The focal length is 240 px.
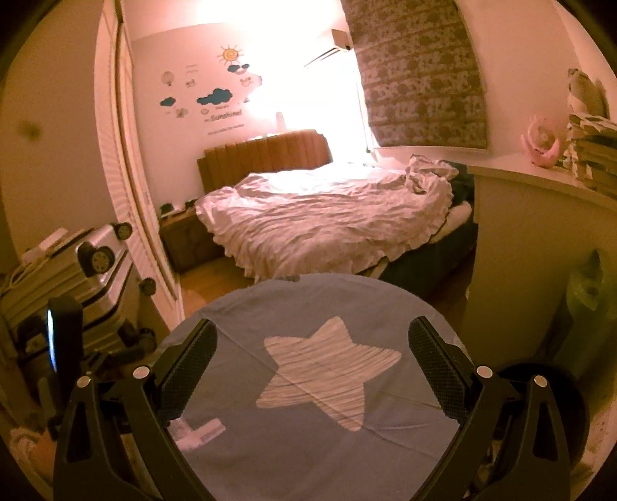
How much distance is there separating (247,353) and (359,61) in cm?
267.8

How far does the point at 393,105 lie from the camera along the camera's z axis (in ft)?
5.90

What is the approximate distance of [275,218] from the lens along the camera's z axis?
1.47 m

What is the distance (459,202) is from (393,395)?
1.29 meters

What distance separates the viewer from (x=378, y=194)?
162.0 cm

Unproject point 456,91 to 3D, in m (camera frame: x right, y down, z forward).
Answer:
(1.130, -1.284, 1.247)

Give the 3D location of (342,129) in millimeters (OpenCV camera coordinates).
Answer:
(392, -1530, 2546)

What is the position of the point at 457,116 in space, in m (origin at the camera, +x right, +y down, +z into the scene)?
(1.150, -1.099, 1.366)

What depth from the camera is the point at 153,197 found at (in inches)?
81.68

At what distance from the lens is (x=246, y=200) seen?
206.7 cm

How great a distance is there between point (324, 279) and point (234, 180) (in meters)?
2.22

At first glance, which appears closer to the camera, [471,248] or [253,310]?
[253,310]

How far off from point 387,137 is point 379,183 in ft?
2.32

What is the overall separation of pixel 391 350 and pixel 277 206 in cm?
148.4

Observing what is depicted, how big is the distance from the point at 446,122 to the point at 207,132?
7.695 feet

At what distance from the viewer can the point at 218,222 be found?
184.4 centimetres

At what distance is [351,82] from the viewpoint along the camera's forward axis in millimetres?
2040

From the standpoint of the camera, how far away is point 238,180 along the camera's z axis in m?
2.42

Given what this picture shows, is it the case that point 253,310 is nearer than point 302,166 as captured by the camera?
Yes

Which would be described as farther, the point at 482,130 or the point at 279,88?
the point at 279,88

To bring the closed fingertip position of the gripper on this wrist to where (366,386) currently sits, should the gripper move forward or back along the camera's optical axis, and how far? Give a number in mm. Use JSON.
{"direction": "forward", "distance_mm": 164}

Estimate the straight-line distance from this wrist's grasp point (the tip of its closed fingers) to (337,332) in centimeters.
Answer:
29.4

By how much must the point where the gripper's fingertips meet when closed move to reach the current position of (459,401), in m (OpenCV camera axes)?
(0.052, 0.014, -0.068)

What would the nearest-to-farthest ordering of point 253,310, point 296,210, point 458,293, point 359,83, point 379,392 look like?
1. point 379,392
2. point 253,310
3. point 458,293
4. point 296,210
5. point 359,83

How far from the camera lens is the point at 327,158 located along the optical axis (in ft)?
9.51

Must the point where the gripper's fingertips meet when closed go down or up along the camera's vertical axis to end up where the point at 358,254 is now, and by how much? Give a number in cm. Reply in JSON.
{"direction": "up", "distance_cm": 4.9}

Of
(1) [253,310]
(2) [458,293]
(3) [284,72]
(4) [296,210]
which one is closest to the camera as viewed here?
(1) [253,310]
